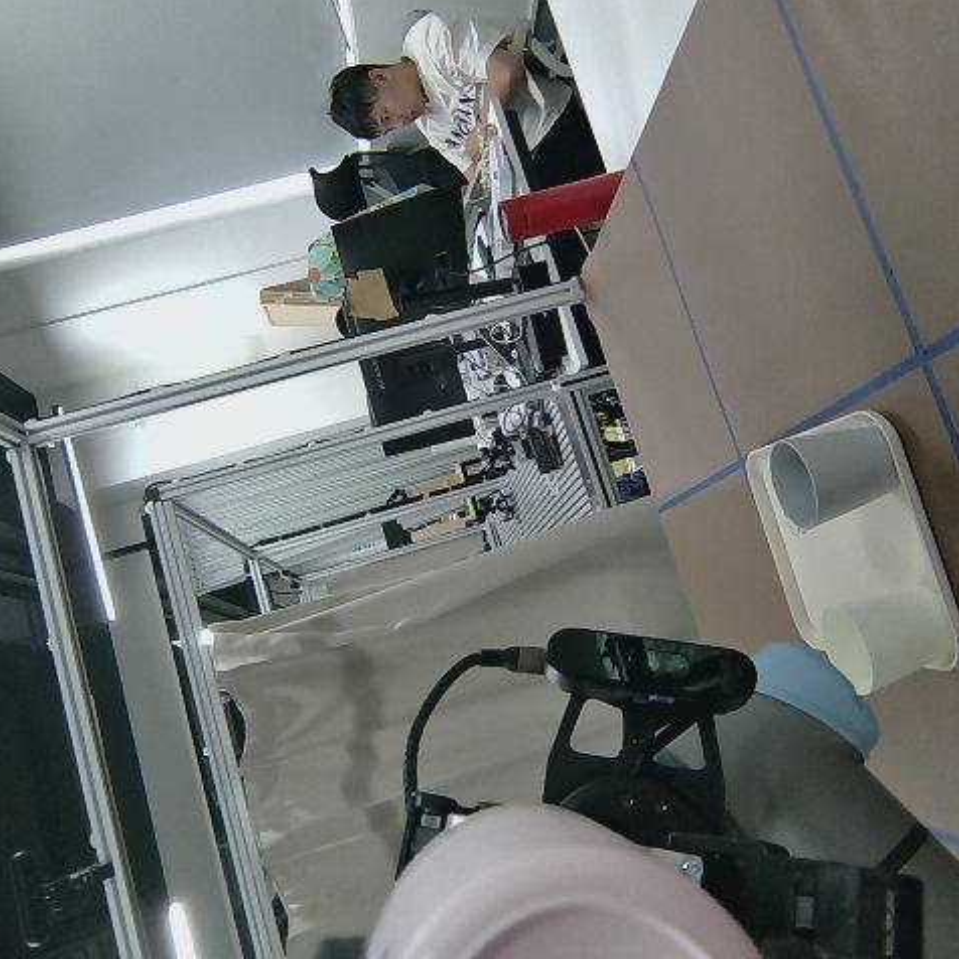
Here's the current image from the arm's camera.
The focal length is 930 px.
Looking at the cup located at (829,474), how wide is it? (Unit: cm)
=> 6.6 cm
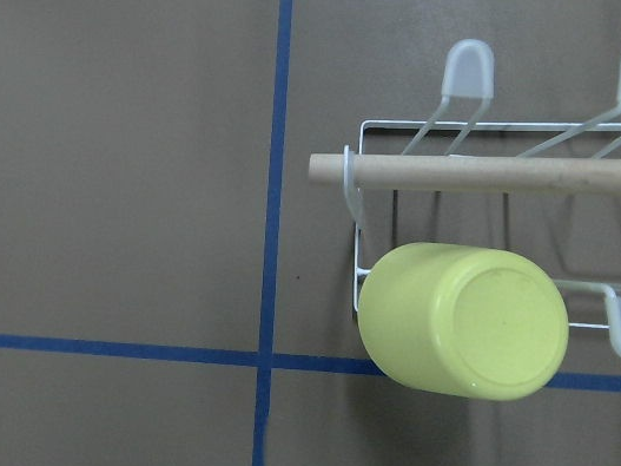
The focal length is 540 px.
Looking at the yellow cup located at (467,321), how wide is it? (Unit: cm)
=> 5.8 cm
